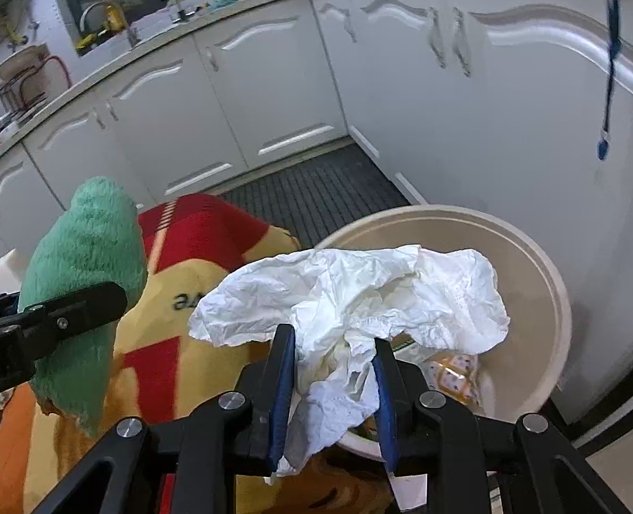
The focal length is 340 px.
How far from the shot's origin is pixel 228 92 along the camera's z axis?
3.917 feet

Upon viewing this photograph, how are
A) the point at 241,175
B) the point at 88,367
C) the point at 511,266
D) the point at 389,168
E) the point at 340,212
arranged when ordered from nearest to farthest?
the point at 88,367 → the point at 511,266 → the point at 389,168 → the point at 340,212 → the point at 241,175

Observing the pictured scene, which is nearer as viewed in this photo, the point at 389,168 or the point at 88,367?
the point at 88,367

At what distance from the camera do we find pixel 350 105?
3.935ft

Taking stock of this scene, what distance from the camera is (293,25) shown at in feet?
3.504

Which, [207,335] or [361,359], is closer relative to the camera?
[361,359]

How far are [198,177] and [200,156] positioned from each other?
0.099 meters

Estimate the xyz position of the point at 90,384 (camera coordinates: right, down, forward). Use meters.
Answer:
(-0.105, 0.059, 0.124)

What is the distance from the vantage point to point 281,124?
1.336m

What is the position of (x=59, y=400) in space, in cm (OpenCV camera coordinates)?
(-11.3, 6.3, 10.8)

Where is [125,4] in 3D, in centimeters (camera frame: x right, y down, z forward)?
(-105.5, -136.9, 125.0)

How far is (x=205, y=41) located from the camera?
1034 mm

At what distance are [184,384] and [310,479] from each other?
13.1 cm

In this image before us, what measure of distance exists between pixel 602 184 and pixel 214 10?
132.3cm

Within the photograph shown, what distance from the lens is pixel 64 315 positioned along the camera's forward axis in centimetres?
11.1

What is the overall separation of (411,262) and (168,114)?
1.356 m

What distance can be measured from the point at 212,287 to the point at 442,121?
0.515m

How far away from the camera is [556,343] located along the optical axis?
21.2 centimetres

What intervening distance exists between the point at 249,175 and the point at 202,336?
1394 mm

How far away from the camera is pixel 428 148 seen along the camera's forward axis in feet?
2.251

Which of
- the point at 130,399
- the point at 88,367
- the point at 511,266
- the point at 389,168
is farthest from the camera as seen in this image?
the point at 389,168

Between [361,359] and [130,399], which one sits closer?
[361,359]

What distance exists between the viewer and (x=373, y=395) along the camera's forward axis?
9.5cm
